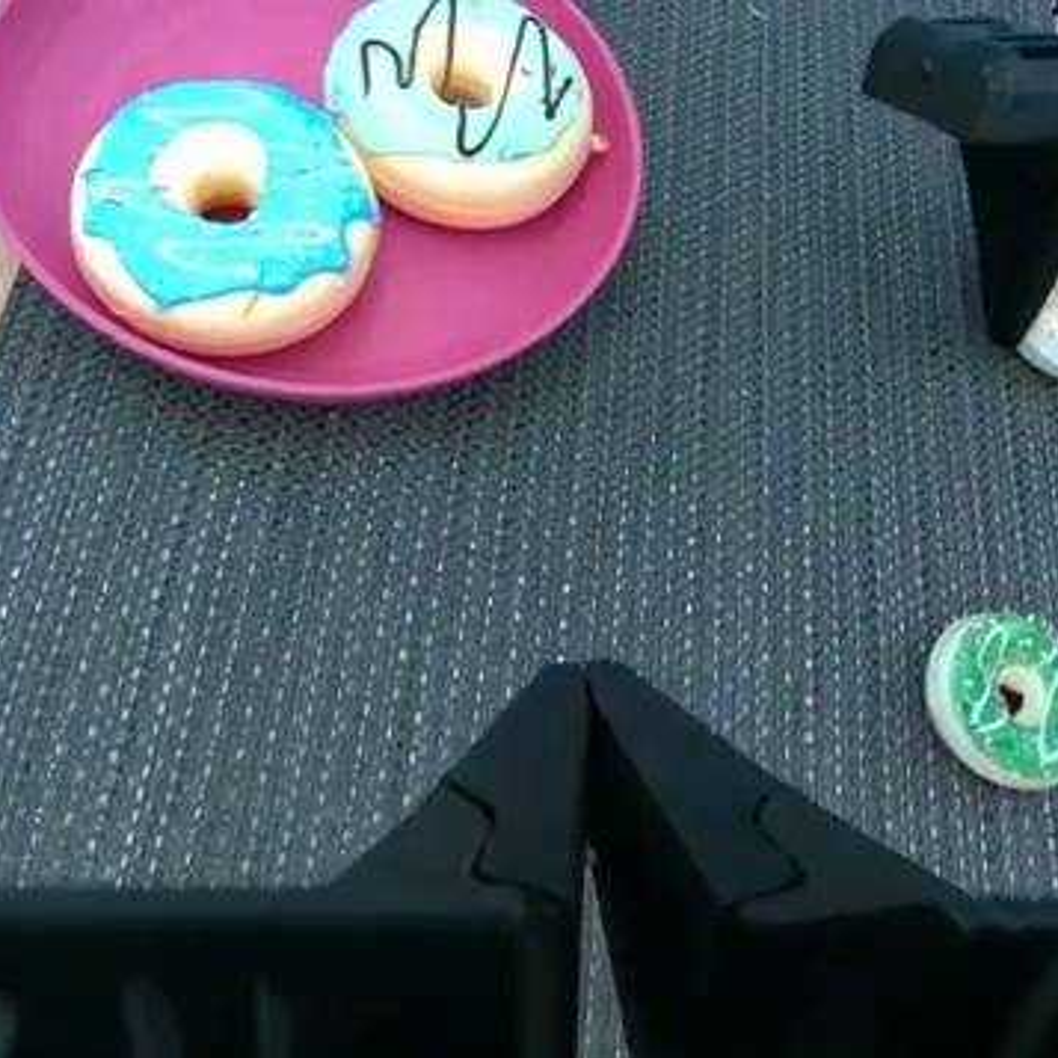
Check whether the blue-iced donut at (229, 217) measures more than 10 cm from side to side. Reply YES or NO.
NO
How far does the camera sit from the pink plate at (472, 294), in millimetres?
Maybe 288 mm.
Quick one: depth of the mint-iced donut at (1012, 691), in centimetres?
Approximately 26.9 cm.
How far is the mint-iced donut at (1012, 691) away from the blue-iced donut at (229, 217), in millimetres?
roughly 262 mm
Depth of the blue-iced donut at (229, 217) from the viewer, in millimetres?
278 mm, roughly.
